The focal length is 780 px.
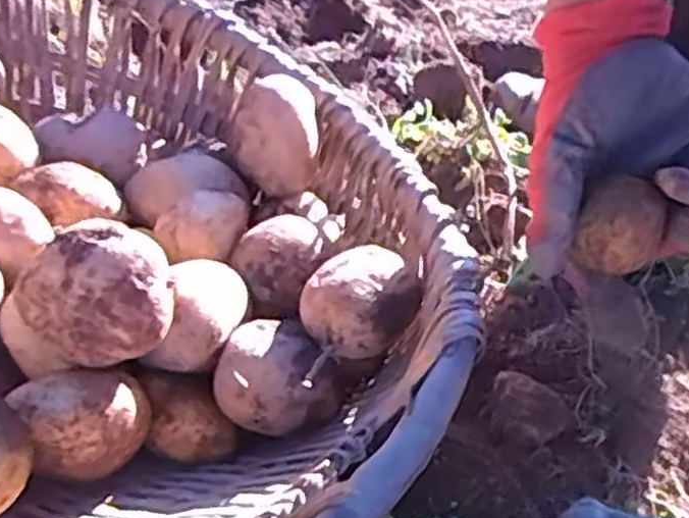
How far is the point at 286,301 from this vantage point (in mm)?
437

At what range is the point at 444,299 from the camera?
365 millimetres

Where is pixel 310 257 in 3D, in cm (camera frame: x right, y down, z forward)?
(-1.8, 0.1, 43.7)

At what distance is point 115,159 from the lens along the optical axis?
495 mm

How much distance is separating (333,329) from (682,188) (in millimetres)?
174

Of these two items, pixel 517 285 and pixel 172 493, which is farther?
pixel 517 285

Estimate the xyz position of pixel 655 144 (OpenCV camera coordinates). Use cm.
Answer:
(15.5, -5.5, 38.7)

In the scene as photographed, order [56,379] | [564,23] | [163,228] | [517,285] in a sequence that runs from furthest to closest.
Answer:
[517,285] > [163,228] > [564,23] > [56,379]

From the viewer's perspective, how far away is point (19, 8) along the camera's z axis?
54.4 cm

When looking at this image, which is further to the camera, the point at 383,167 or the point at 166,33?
the point at 166,33

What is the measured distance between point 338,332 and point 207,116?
0.812ft

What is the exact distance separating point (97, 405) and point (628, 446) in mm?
304

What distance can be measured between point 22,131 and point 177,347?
0.179 m

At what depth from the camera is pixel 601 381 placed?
0.472 m

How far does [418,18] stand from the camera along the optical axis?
3.379 ft

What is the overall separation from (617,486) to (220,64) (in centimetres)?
37.2

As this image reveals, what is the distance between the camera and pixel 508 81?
0.783m

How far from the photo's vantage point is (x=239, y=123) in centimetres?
49.4

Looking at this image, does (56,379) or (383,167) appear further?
(383,167)

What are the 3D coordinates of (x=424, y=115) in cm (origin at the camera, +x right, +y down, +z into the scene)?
(6.9, -11.9, 67.6)

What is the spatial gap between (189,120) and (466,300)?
0.303 meters

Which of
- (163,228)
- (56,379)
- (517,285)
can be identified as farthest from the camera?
(517,285)

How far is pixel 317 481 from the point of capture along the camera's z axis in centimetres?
31.5
